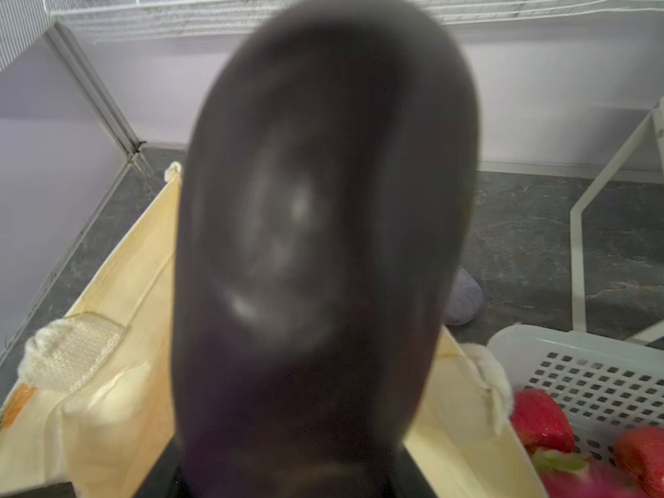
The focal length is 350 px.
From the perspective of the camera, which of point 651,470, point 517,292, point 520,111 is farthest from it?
point 520,111

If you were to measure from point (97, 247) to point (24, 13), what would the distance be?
1.079 feet

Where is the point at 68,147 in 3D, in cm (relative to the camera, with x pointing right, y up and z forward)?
(-49.1, 17.7, 56.9)

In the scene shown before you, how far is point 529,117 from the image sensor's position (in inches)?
20.55

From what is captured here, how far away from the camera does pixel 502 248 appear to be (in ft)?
1.612

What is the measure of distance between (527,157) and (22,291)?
0.847m

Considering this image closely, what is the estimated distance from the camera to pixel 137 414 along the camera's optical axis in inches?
8.18

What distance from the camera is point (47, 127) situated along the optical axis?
527 mm

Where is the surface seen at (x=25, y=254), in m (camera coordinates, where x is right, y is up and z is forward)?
(-0.526, -0.010, 0.518)

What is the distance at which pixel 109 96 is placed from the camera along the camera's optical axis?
0.608 meters

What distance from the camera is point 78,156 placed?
23.26 inches

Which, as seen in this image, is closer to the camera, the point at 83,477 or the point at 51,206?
the point at 83,477

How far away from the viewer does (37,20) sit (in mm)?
348

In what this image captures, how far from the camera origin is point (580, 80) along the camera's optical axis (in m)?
0.474

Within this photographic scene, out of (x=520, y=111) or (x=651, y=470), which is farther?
(x=520, y=111)

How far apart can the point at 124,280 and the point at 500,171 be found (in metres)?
0.543

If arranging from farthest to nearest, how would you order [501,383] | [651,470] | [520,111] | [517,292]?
[520,111], [517,292], [651,470], [501,383]

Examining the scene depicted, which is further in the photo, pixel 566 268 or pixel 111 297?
pixel 566 268

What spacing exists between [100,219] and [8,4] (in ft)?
1.094

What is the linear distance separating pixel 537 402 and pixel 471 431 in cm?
22.6

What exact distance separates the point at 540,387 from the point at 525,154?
339 millimetres

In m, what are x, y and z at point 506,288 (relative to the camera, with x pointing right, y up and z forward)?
(0.207, -0.044, 0.462)

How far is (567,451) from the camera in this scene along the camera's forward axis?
331 mm
